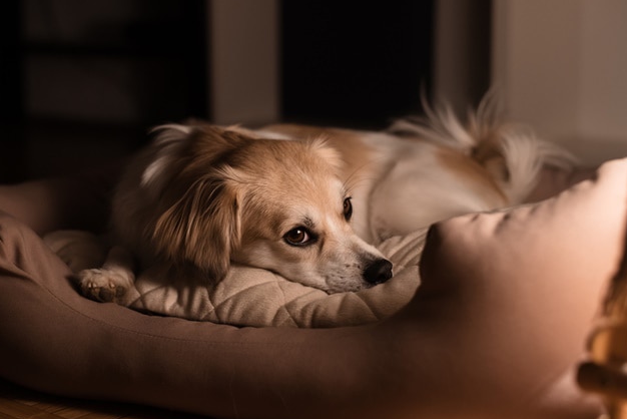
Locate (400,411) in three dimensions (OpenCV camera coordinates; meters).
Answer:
(0.14, 0.33, 1.62)

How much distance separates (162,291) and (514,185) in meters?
1.11

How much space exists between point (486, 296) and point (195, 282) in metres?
0.69

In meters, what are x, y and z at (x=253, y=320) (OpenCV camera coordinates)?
(-0.11, 0.21, 1.90)

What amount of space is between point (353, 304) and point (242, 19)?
9.93ft

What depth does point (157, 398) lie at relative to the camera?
5.97 ft

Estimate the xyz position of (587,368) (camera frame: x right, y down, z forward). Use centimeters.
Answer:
(32, 19, 117)

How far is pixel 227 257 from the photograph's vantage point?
1992 millimetres

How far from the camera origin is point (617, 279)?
116 centimetres

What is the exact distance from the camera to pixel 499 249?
154 centimetres

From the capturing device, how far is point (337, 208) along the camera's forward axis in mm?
2120

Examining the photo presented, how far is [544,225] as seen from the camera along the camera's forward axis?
5.10 ft

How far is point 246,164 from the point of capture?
6.77 ft

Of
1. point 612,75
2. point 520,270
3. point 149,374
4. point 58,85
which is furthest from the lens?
point 58,85

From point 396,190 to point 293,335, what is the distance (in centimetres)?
83

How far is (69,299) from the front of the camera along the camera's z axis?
1939mm

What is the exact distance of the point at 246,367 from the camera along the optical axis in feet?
5.67

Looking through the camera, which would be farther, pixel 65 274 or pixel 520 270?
pixel 65 274

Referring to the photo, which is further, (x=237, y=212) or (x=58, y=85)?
(x=58, y=85)

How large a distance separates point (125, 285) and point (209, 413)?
0.39 metres

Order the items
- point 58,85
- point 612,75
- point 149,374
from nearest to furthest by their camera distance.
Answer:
1. point 149,374
2. point 612,75
3. point 58,85

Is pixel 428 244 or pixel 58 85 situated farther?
pixel 58 85

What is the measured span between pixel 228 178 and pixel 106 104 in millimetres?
4535
